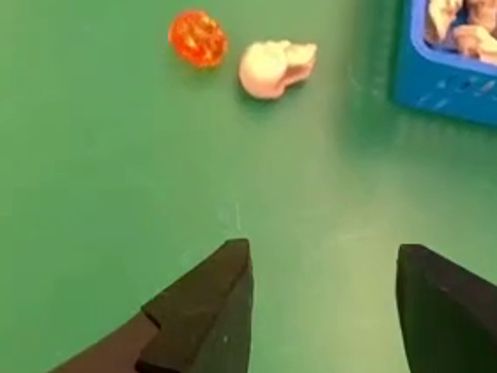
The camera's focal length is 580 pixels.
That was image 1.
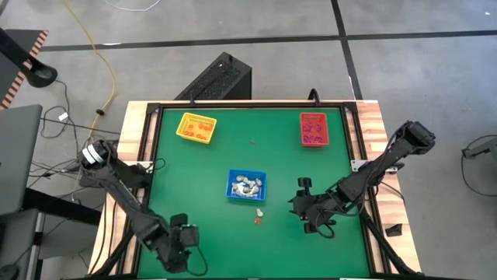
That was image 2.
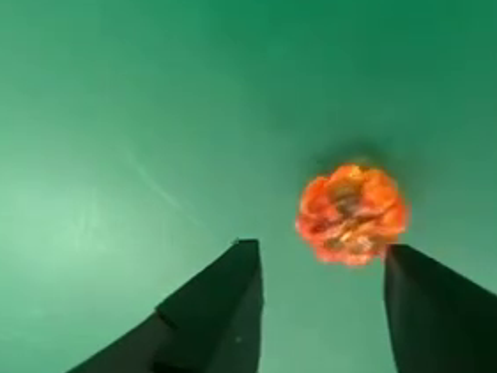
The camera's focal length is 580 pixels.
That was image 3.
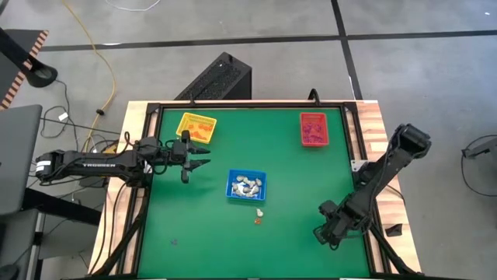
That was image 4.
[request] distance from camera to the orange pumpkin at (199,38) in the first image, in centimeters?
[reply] Maybe 23.1 centimeters.
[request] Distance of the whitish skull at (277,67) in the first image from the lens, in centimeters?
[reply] 22.4 centimeters, roughly.
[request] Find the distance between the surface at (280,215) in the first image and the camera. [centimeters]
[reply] Depth: 22.4 centimeters.
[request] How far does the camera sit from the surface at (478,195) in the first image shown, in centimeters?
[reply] I'd say 23.5 centimeters.
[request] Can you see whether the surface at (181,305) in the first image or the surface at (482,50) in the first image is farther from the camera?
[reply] Looks like the surface at (482,50) in the first image.
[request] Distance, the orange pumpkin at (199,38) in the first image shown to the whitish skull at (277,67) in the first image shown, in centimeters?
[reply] Estimated: 3.5 centimeters.
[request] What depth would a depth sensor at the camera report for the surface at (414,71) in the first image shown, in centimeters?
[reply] 20.7 centimeters, roughly.
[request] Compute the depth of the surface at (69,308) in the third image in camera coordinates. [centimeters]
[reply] Estimated at 14.8 centimeters.
